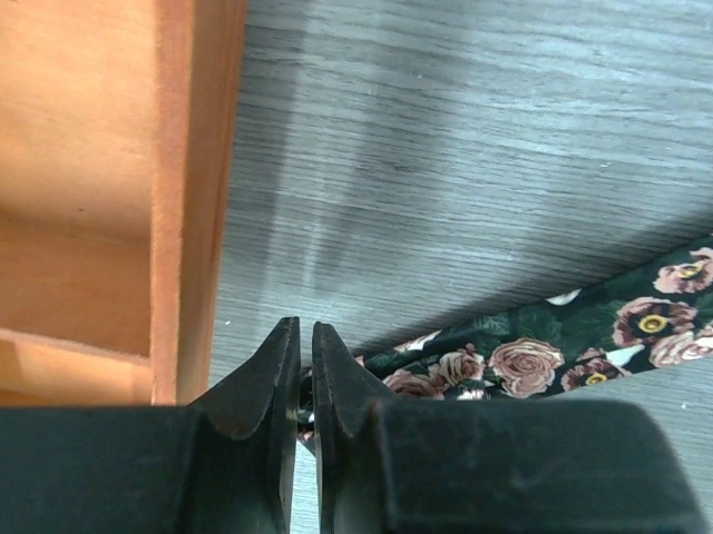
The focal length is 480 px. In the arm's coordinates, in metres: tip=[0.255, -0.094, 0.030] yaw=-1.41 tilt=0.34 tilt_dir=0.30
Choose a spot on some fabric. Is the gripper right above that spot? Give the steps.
Fabric: at (694, 306)
Going straight down, the gripper lands at: (306, 296)
Gap right in the picture ~ 0.116 m
Gap up in the picture ~ 0.010 m, after correcting for the viewing angle (in raw pixels, the point is below the landing spot)
Picture right, in the arm's axes = (cos(yaw), sin(yaw)) = (cos(-1.41), sin(-1.41)) = (0.160, -0.987)
Picture up, in the arm's axes = (-sin(yaw), cos(yaw)) = (0.987, 0.160)
Move = gap right * picture right + gap up * picture up = 0.116 * (0.160, -0.987) + 0.010 * (0.987, 0.160) = (0.028, -0.113) m
Target = tip + move = (0.255, -0.094) + (0.028, -0.113) = (0.283, -0.207) m
Distance to move = sqrt(0.028**2 + (-0.113)**2) = 0.116 m
Lined up (within 0.02 m)? 0.116 >= 0.02, so no
